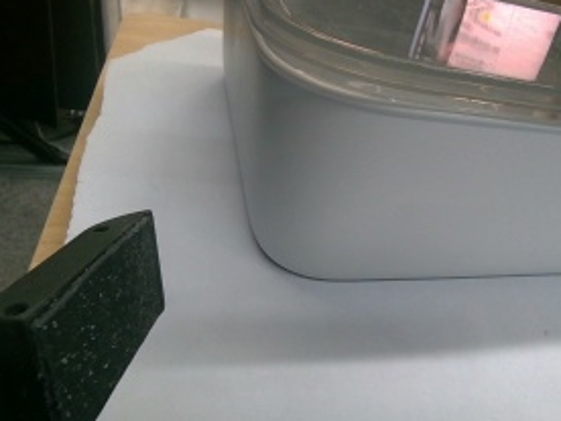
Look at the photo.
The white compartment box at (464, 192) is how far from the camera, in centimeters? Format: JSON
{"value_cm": 14.4}

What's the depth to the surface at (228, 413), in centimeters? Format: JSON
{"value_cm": 12.4}

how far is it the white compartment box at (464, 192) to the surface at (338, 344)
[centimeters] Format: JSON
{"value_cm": 6.7}

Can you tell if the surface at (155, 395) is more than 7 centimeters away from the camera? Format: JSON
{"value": true}

